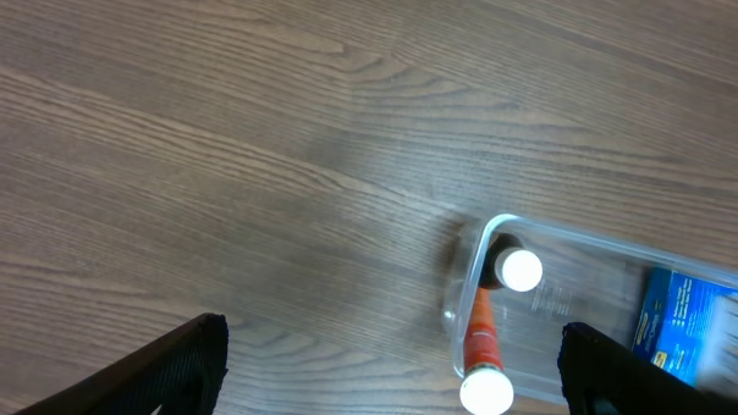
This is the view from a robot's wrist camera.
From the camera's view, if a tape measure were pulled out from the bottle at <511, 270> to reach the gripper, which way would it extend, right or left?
left
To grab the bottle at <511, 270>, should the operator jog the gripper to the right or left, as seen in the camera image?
right
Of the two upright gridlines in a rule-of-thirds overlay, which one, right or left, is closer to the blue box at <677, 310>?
right
